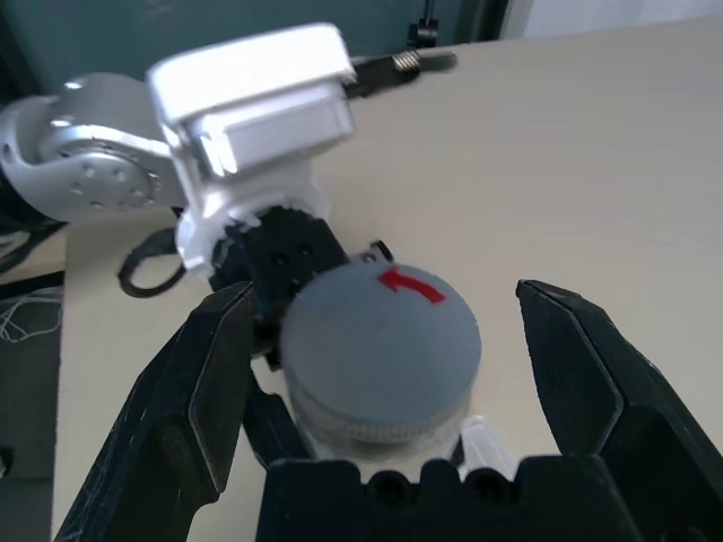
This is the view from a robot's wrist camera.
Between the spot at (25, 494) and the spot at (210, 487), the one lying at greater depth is the spot at (25, 494).
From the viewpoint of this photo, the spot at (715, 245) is 0.454 m away.
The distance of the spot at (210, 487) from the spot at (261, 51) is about 0.109 m.
